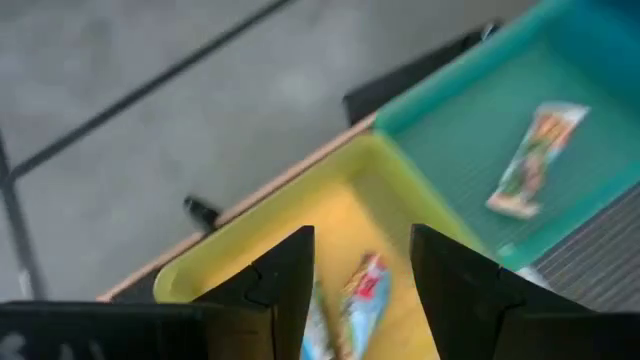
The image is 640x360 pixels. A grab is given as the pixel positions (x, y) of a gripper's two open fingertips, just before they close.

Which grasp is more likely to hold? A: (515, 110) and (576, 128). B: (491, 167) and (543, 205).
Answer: B

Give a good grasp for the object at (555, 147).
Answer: [[508, 145], [559, 170]]

